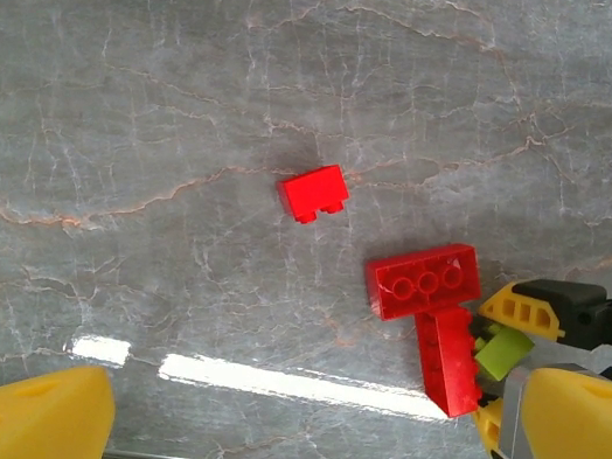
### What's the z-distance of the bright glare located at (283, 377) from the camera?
Somewhere near 11 in.

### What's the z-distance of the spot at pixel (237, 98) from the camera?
Somewhere near 10 in.

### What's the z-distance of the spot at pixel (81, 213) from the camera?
Somewhere near 10 in.

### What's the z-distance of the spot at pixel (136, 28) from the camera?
Somewhere near 10 in.

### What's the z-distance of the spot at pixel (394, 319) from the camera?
Somewhere near 11 in.

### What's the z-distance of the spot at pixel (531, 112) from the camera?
Somewhere near 12 in.

